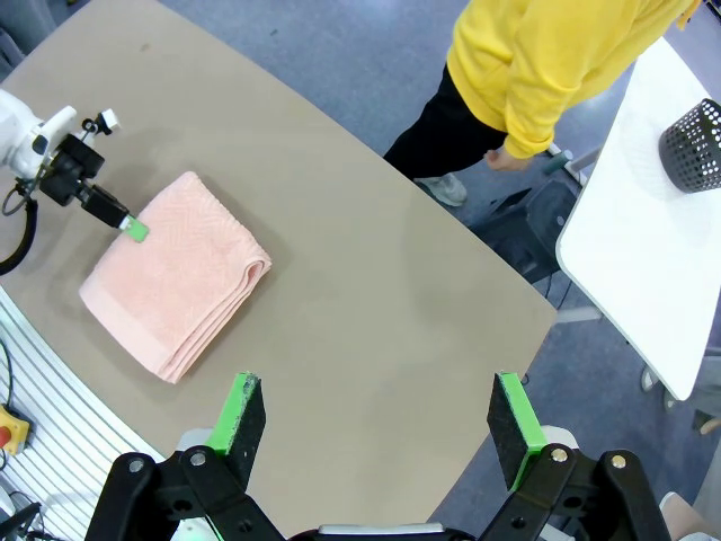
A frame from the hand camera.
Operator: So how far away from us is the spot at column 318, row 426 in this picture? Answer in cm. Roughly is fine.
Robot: 59 cm
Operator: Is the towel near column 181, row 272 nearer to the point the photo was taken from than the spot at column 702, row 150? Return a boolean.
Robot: true
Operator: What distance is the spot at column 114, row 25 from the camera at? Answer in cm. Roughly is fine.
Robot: 61 cm
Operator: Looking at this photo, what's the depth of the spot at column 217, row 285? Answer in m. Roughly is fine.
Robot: 0.54 m
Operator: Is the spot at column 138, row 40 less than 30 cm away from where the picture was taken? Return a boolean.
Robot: false
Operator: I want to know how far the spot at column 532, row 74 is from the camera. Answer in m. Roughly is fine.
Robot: 0.57 m
